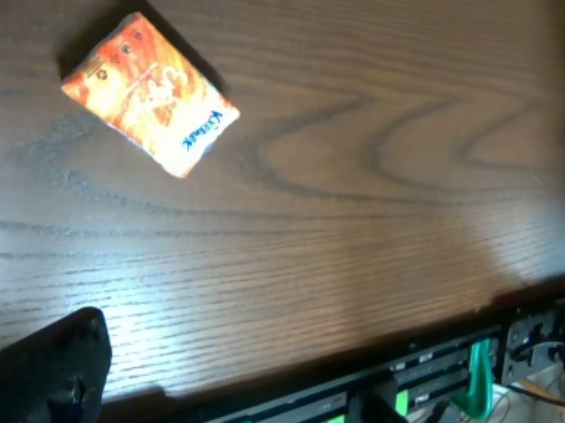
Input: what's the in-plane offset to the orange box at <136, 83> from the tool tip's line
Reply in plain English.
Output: Needs 0.096 m to the left and 0.006 m up to point at the orange box at <136, 83>.
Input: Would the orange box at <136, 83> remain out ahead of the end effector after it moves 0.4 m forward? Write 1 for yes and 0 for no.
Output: 0
